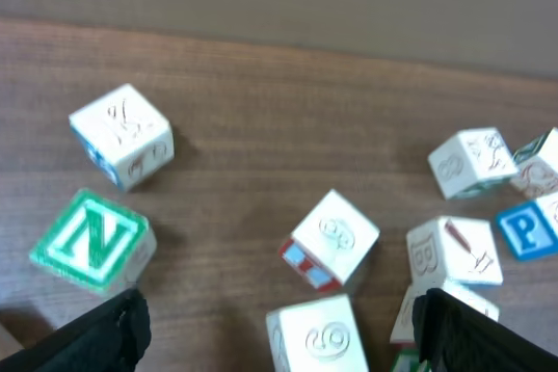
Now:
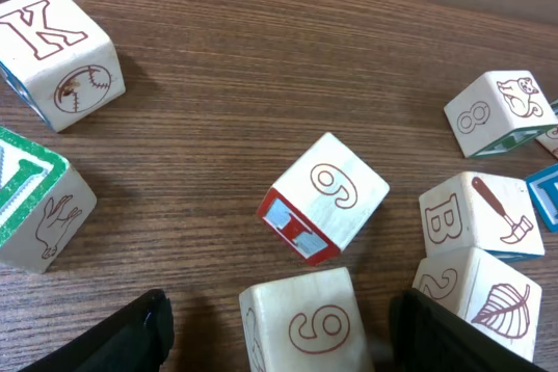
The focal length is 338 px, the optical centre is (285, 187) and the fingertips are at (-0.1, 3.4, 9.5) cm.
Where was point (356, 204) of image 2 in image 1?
[354, 246]
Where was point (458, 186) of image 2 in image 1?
[434, 229]
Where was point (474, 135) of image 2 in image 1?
[451, 182]
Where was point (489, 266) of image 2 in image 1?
[457, 293]
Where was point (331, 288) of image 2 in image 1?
[336, 310]
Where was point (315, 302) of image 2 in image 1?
[324, 321]
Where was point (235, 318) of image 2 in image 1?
[262, 332]
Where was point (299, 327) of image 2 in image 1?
[313, 340]
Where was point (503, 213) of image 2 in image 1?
[469, 250]
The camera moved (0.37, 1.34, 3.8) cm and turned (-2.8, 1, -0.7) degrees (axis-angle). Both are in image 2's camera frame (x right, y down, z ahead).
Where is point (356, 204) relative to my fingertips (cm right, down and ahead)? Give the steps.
Match in image 1: (354, 246)
Lens distortion: small
With the camera's turn undone = (354, 246) rotated by (2.8, -1, 0.7) degrees = (347, 230)
Shift in y = 230 - 204 = 26 px
Pixels from centre = 230 - 187 = 43 px
Depth = (focal length · move down - pixels from centre · move ahead) / shift = (338 · 1.34 - 43 · 3.8) / 26 = (452.92 - 163.4) / 26 = 289.52 / 26 = 11.1 cm
Right of the camera = (x - centre x) · depth / focal length = (356 - 285) · 11.1 / 338 = 2.3 cm
Down from the camera = (y - centre y) · depth / focal length = (204 - 187) · 11.1 / 338 = 0.6 cm
From the fingertips = (right, down, depth) - fingertips = (2.3, 0.6, 11.1) - (-0.1, 3.4, 9.5) = (2.4, -2.8, 1.6) cm
If I closed now, would that point be between the fingertips? no
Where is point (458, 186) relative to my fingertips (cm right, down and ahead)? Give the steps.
Match in image 1: (434, 229)
Lens distortion: small
With the camera's turn undone = (434, 229) rotated by (2.8, -1, 0.7) degrees = (426, 214)
Shift in x = 426 - 458 = -32 px
Pixels from centre = 426 - 285 = 141 px
Depth = (focal length · move right - pixels from centre · move ahead) / shift = (338 · 0.37 - 141 · 3.8) / (-32) = (125.06 - 535.8) / (-32) = -410.74 / (-32) = 12.8 cm
Right of the camera = (x - centre x) · depth / focal length = (458 - 285) · 12.8 / 338 = 6.6 cm
Down from the camera = (y - centre y) · depth / focal length = (186 - 187) · 12.8 / 338 = 0.0 cm
From the fingertips = (right, down, depth) - fingertips = (6.6, 0.0, 12.8) - (-0.1, 3.4, 9.5) = (6.7, -3.4, 3.3) cm
If I closed now, would that point be between the fingertips? no
